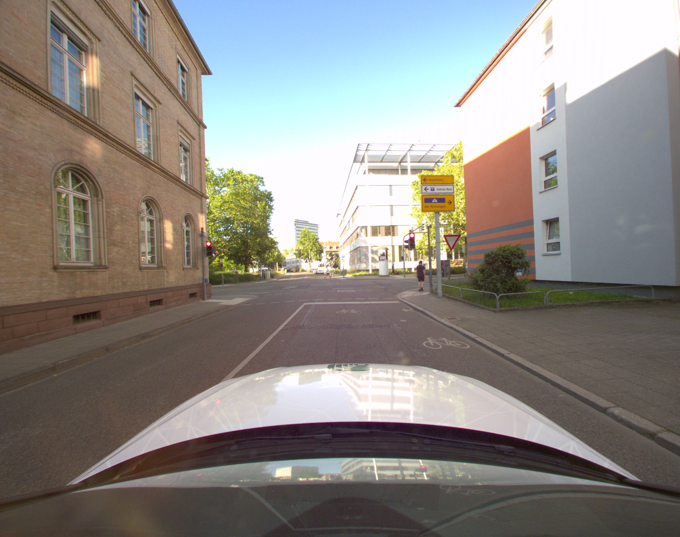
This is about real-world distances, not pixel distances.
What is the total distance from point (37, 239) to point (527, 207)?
17227mm

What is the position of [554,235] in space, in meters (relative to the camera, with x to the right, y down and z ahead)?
(9.27, -1.38, 11.26)

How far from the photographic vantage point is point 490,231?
48.5 feet

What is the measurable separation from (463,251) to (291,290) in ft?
42.7

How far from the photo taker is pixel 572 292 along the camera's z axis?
8515 mm

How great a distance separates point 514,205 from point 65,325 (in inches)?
693

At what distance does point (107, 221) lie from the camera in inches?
317

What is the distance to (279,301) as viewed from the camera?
12782 millimetres

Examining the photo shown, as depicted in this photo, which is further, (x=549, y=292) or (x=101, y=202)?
(x=549, y=292)

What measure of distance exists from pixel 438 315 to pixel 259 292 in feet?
45.1

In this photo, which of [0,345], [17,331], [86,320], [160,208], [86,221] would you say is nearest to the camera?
[0,345]

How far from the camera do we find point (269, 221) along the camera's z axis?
3601cm

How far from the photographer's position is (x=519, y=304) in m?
7.74

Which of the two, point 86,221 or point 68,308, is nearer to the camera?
point 68,308

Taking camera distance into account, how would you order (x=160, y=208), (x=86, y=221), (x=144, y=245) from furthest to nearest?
(x=160, y=208), (x=144, y=245), (x=86, y=221)

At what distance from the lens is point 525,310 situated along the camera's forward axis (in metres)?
7.53

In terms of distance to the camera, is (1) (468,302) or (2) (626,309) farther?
(1) (468,302)

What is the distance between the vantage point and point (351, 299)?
12300 millimetres

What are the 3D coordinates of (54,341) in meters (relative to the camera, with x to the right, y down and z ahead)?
(-6.86, 1.74, 6.02)

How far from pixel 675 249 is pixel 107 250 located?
16822 millimetres

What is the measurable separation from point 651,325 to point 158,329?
11682 mm

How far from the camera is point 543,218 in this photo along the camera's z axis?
11.3 m

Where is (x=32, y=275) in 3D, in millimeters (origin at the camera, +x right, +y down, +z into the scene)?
(-7181, 206, 5850)
